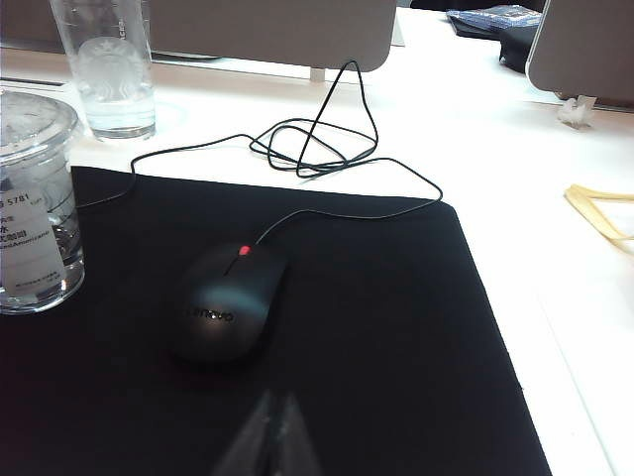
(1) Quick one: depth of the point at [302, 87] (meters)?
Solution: 0.651 meters
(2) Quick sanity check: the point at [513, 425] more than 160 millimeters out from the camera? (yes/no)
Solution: yes
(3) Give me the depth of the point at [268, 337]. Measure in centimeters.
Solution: 26.5 centimeters
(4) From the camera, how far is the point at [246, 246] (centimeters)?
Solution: 30.2 centimeters
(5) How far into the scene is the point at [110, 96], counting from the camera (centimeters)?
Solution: 43.2 centimeters
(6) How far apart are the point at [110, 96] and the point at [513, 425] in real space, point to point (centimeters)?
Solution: 42.8 centimeters
